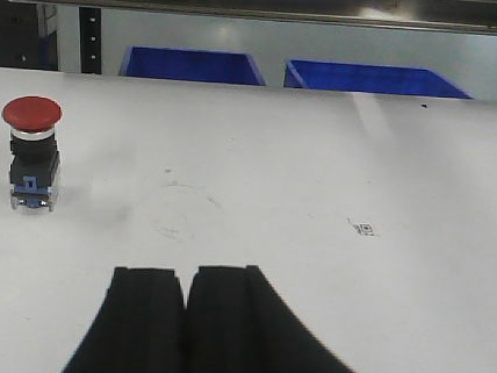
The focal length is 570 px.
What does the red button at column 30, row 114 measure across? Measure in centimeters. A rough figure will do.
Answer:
~4 centimeters.
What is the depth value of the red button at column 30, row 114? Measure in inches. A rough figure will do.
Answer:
~15 inches.
